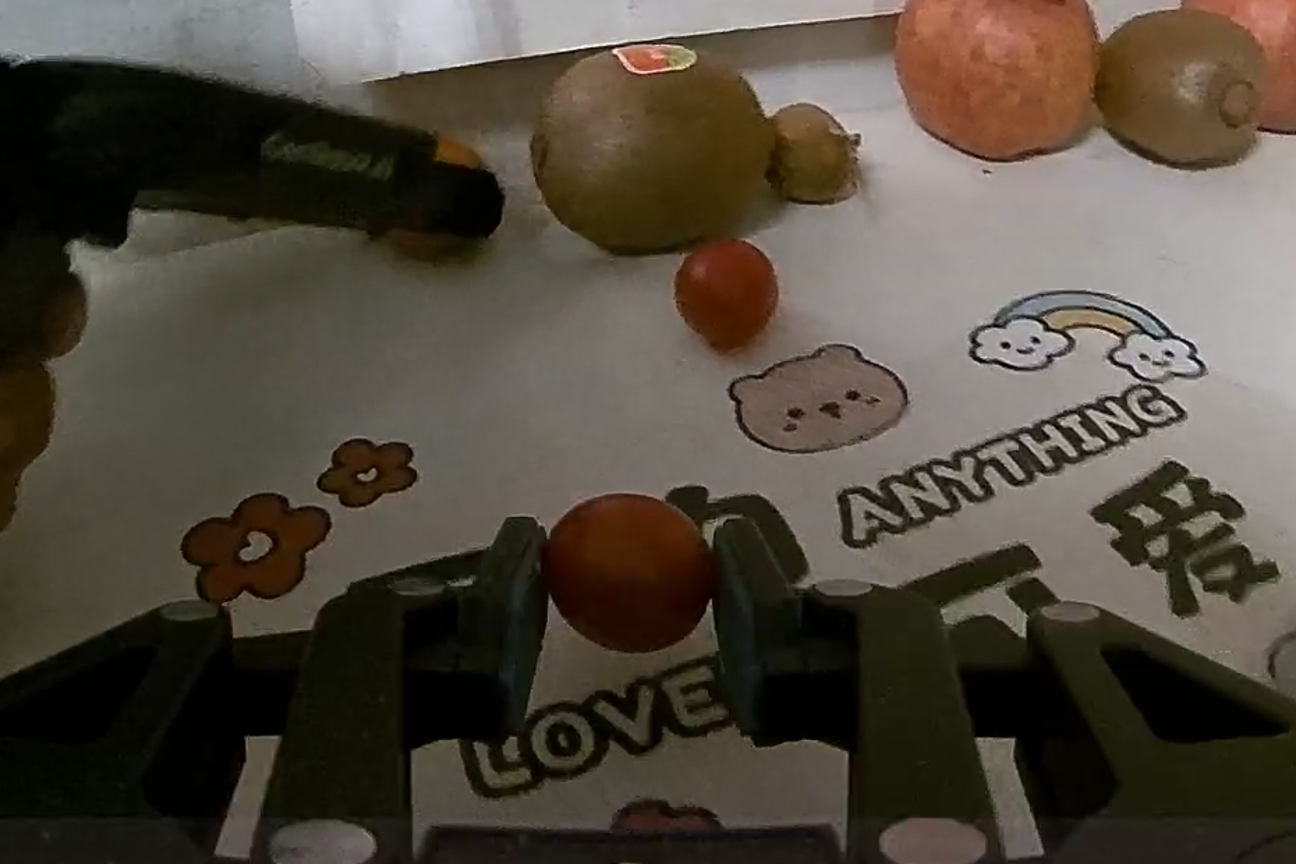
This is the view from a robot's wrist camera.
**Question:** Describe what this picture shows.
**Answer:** A robot gripper holds a small round red fruit above a white surface printed with cartoons and lettering, with more fruit and a dark device farther back.

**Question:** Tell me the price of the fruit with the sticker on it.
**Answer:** I can't tell its price from the photo.

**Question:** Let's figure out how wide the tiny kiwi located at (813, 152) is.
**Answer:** 2.5 centimetres.

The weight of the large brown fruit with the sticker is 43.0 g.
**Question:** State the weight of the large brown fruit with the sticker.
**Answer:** The large brown fruit with the sticker weighs 43.0 g.

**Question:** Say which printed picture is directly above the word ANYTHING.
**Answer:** The rainbow with smiling clouds is above the word ANYTHING.

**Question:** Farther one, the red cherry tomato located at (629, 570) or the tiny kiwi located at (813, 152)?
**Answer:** The tiny kiwi.

